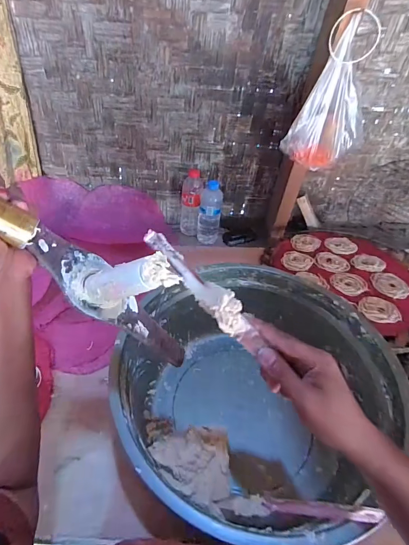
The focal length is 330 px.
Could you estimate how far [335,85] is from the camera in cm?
72.1

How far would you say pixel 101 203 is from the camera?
3.395ft

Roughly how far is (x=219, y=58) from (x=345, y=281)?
2.072ft

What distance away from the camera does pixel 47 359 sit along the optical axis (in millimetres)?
670

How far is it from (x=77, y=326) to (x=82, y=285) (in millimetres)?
436

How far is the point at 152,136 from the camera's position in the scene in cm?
91.9

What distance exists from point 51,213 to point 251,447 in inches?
32.84

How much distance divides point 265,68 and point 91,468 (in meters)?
0.936

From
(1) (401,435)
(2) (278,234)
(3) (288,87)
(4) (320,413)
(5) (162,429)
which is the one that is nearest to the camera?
(4) (320,413)

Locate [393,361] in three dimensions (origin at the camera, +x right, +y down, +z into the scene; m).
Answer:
(0.275, 0.127, 0.531)

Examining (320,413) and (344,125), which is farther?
(344,125)

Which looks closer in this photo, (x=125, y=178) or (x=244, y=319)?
(x=244, y=319)

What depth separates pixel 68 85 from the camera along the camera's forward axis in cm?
80.1

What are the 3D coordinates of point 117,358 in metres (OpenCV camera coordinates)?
(-0.135, 0.130, 0.507)

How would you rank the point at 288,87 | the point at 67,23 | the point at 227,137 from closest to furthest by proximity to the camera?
1. the point at 67,23
2. the point at 288,87
3. the point at 227,137

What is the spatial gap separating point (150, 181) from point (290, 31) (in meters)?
0.535

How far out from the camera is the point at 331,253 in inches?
37.58

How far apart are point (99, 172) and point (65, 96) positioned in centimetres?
23.4

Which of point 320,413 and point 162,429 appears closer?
point 320,413

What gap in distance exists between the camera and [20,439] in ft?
1.123

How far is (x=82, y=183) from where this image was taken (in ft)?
3.323

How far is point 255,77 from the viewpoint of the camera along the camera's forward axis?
822 millimetres

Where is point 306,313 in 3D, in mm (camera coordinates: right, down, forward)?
(190, 73, 662)
